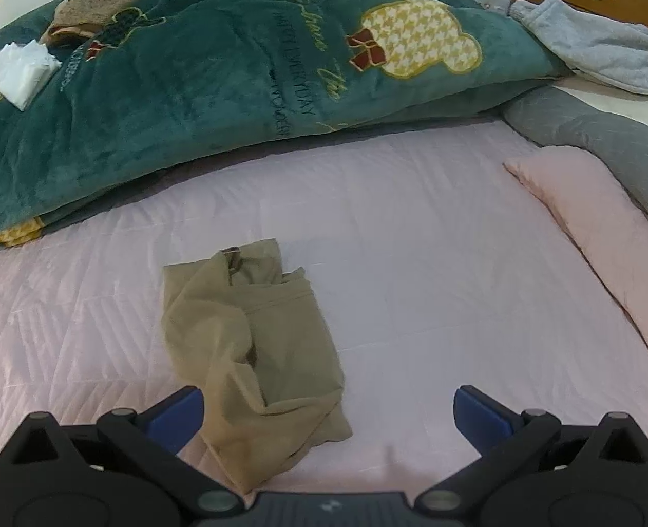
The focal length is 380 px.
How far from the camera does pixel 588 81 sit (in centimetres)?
62.0

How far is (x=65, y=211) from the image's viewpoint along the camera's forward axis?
1.704ft

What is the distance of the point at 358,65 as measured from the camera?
1.918 ft

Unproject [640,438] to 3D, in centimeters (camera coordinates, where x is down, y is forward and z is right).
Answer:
(4.0, 6.1, 7.7)

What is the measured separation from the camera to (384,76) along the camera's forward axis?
598mm

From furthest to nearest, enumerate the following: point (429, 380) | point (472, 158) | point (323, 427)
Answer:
point (472, 158) > point (429, 380) > point (323, 427)

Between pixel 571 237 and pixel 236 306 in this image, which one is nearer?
pixel 236 306

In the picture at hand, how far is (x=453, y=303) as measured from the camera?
42.2 centimetres

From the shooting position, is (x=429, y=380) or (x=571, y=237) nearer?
(x=429, y=380)

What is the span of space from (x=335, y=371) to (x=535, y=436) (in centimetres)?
27.0

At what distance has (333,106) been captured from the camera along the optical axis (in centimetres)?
60.6

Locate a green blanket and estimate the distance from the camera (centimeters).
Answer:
[180, 72], 51.2 centimeters

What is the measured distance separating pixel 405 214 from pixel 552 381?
0.303 meters

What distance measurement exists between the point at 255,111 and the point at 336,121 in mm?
141

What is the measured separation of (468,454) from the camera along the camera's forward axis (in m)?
0.295

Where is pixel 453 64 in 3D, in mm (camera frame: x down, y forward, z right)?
(-365, 597, 226)

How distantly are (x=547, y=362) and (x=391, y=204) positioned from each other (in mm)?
309

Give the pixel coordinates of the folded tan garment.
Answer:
(252,359)

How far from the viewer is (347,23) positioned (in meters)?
0.573
